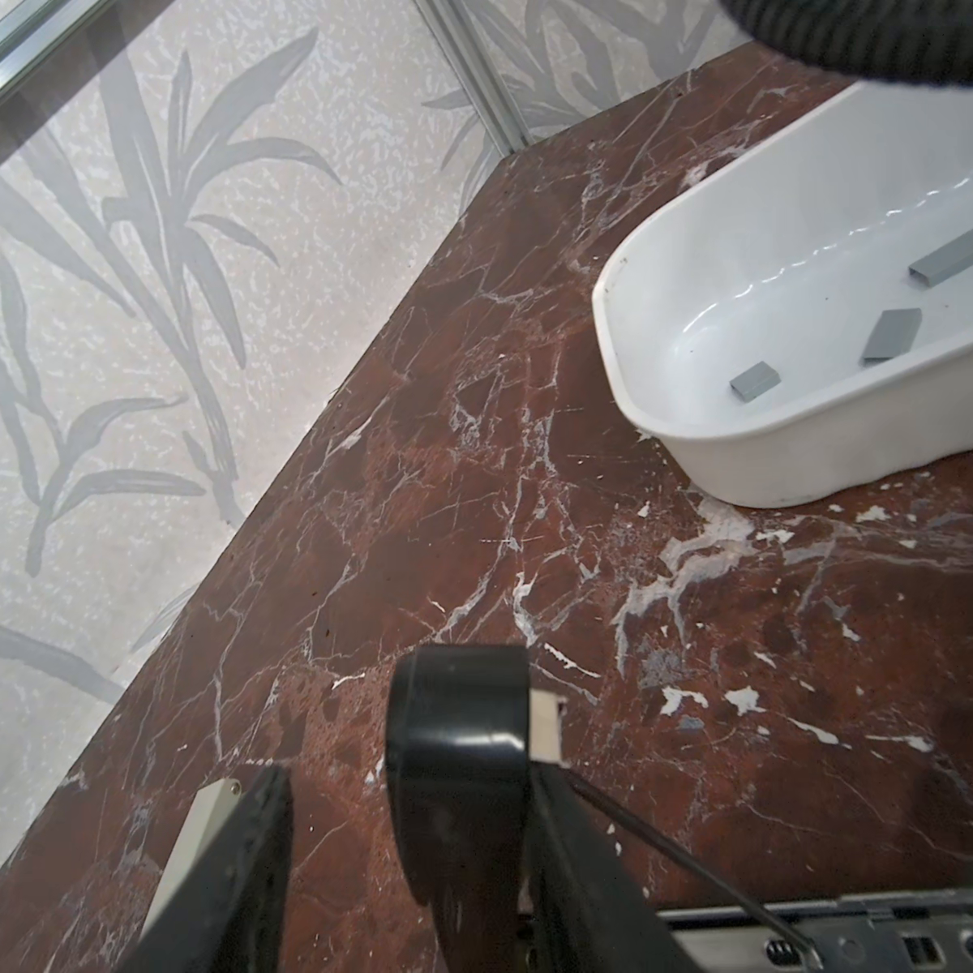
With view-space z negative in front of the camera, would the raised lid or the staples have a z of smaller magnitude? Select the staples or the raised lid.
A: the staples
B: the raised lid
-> B
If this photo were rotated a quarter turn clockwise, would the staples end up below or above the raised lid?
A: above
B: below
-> B
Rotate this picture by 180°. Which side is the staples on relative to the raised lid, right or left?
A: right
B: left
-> B
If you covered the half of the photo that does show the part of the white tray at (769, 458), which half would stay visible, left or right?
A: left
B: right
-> A
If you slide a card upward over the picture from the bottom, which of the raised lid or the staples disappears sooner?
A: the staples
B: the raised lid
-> B
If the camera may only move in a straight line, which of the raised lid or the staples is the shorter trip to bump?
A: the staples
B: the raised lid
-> B
